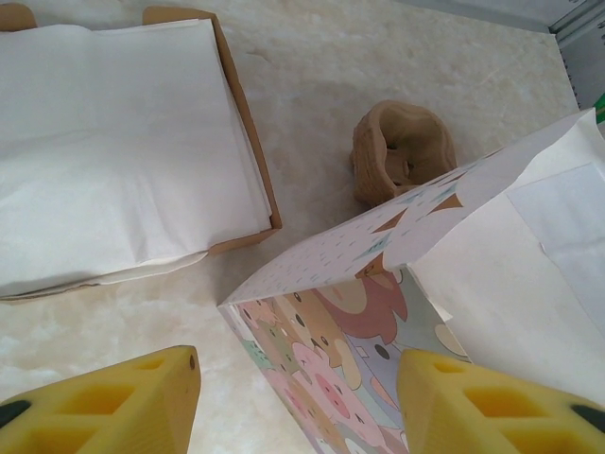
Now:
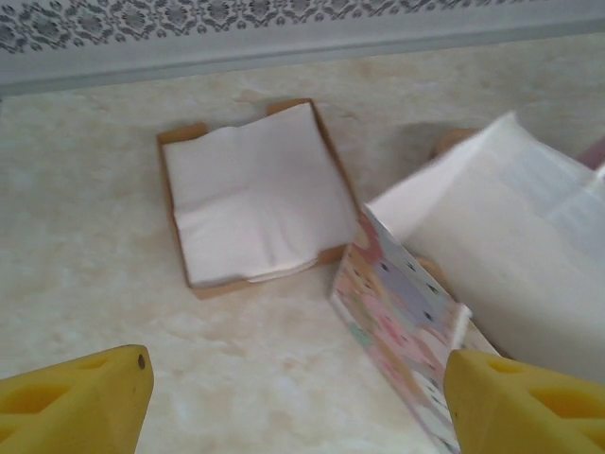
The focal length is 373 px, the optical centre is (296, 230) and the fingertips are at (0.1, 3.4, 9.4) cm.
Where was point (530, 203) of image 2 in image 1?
[541, 235]
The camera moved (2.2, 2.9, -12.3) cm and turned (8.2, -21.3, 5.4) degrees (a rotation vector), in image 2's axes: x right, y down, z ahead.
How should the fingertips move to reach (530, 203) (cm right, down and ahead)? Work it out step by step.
Same point in image 1: (541, 235)
Lens distortion: small
Without the rotation = (541, 235) rotated by (-8.2, 21.3, -5.4) degrees = (827, 261)
Shift in x = 827 - 530 = 297 px
Pixels from centre = 827 - 296 = 531 px
Depth = (focal length · move right - pixels from centre · move ahead) / shift = (373 · 2.2 - 531 · (-12.3)) / 297 = (820.6 - (-6531.3)) / 297 = 7351.9 / 297 = 24.8 cm
Right of the camera ≈ 15.8 cm
Down from the camera ≈ -1.8 cm
Offset = (right, down, depth) - fingertips = (15.8, -1.8, 24.8) - (0.1, 3.4, 9.4) = (15.7, -5.2, 15.4) cm
Between the fingers? no
